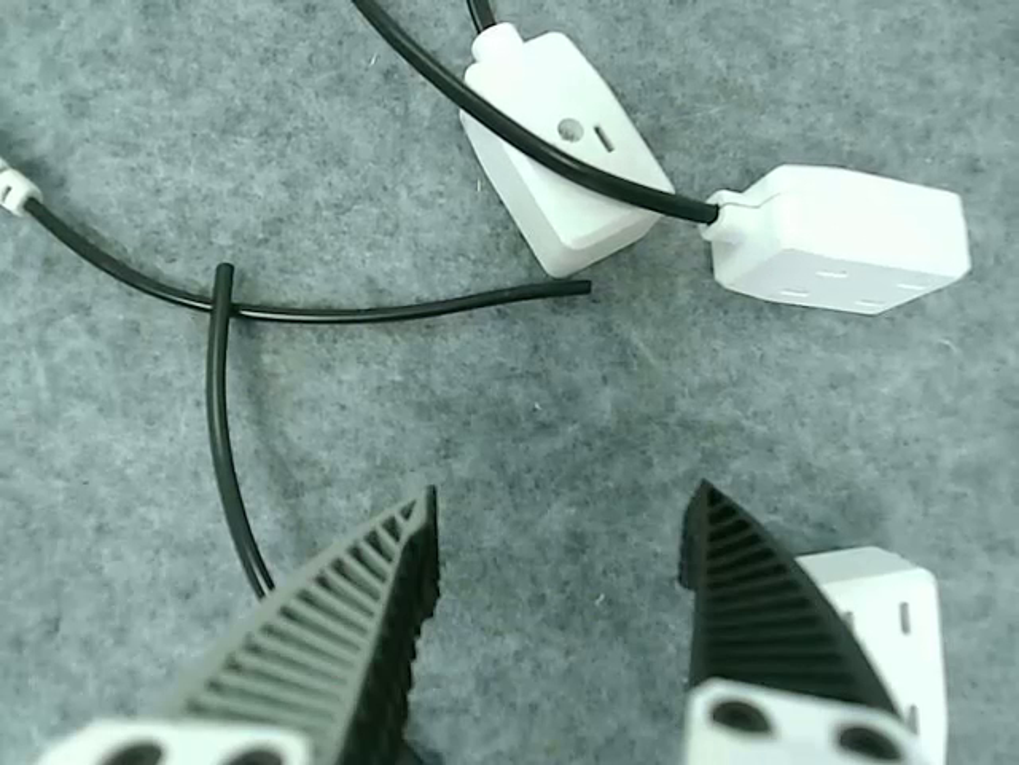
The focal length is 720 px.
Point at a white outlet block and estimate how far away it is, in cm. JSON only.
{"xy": [886, 596], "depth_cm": 13.7}
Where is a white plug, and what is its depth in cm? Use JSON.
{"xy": [819, 238], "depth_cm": 13.7}
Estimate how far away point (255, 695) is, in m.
0.078
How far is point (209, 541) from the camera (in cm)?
14.5
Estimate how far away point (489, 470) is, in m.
0.154
